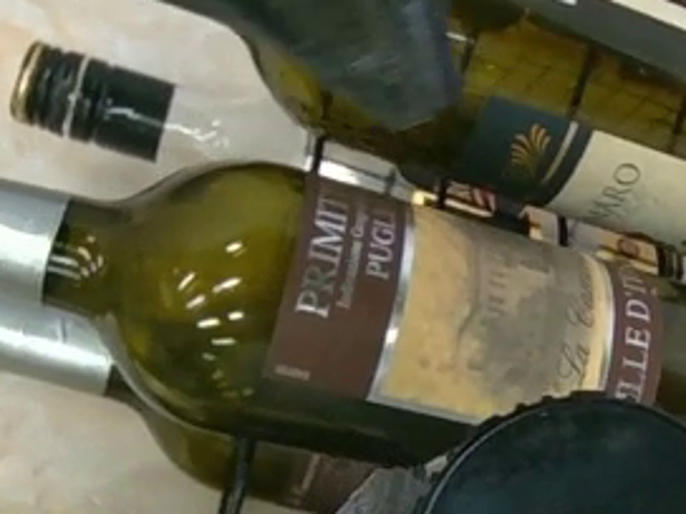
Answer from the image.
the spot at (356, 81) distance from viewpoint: 5.5in
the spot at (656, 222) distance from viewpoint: 13.0in
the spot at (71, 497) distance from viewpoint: 16.6in
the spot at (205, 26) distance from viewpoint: 19.2in
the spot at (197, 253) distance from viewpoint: 11.1in
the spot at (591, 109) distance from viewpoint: 12.2in
